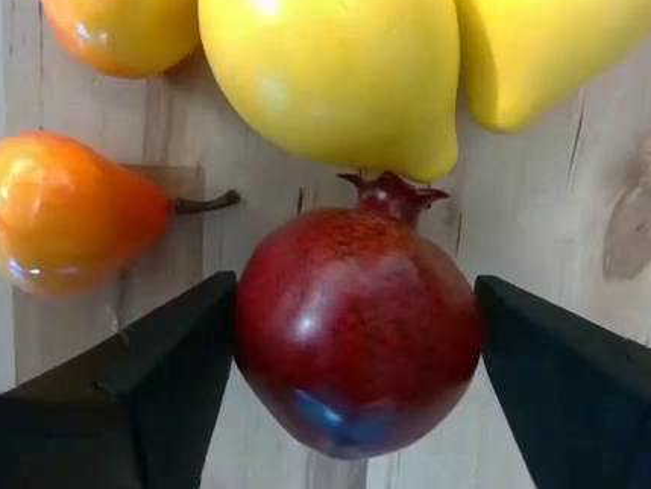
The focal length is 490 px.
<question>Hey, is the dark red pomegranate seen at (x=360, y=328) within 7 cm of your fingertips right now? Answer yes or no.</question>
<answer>Yes.</answer>
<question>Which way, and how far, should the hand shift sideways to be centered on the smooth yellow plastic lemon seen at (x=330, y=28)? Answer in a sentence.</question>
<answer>Taken left-right from the claw, the smooth yellow plastic lemon seen at (x=330, y=28) is located 0.8 cm left.</answer>
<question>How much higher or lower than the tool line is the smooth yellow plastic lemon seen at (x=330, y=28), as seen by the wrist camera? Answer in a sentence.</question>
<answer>The up/down offset of the smooth yellow plastic lemon seen at (x=330, y=28) from the tool axis, in the gripper's own frame, is 5.7 cm up.</answer>
